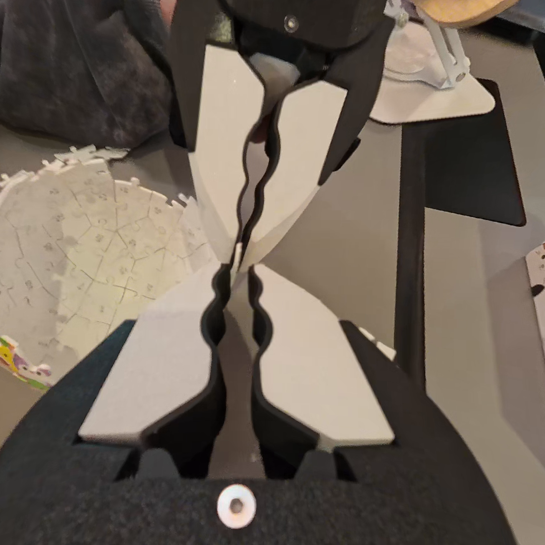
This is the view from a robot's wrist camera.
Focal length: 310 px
1. What is the distance between the camera and the spot at 301,418, in mm?
66
2. Say the depth of the spot at 46,502. Use mm.
46
3. What depth does the camera see the spot at 267,14 at, in mm?
129
4. Could you check which is nearer to the camera, the spot at 520,169 or the spot at 265,195?
spot at 265,195
